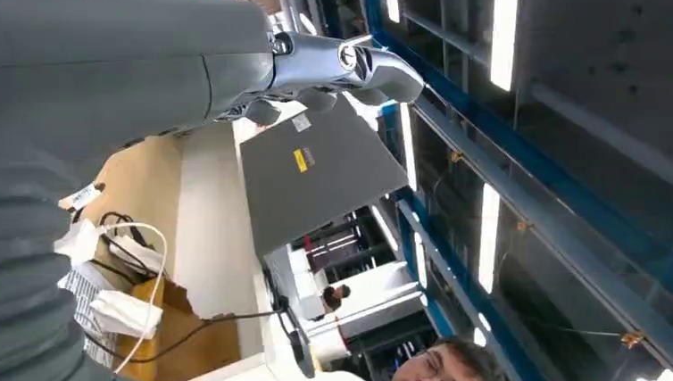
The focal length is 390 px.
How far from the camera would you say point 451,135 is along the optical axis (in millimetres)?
3438

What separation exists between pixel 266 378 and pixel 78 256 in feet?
0.901

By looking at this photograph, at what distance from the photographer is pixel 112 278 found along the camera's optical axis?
613 mm

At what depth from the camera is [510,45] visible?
2.190 m

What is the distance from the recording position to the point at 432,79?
3.631 meters

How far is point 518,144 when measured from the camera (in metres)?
2.807

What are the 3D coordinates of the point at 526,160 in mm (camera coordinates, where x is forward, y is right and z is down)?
(2659, 1277, -206)

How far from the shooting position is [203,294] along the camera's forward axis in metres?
0.880

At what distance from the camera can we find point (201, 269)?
37.00 inches

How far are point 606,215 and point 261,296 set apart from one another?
7.620 ft

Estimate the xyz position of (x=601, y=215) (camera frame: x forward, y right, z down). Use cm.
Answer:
(222.6, 148.8, 14.0)

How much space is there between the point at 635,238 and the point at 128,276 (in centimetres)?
242.4

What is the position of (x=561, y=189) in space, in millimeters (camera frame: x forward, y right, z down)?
(2407, 1372, -6)

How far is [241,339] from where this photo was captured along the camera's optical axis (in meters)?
0.763

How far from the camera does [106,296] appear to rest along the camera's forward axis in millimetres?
559

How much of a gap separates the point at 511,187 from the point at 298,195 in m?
2.585
